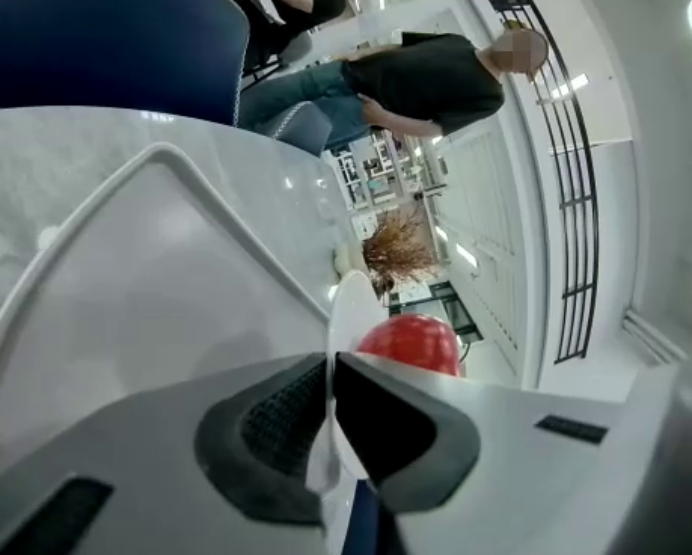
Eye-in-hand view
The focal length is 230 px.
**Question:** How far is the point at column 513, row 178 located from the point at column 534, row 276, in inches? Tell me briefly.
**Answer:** About 47.3 in, straight-line.

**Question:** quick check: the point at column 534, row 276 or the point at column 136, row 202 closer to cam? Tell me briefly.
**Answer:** The point at column 136, row 202 is closer.

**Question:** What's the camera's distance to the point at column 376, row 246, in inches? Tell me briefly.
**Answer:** Depth: 21.4 in.

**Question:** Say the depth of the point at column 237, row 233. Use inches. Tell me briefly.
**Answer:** 8.3 in, roughly.

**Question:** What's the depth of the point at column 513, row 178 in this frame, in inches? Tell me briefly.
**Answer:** 80.7 in, roughly.

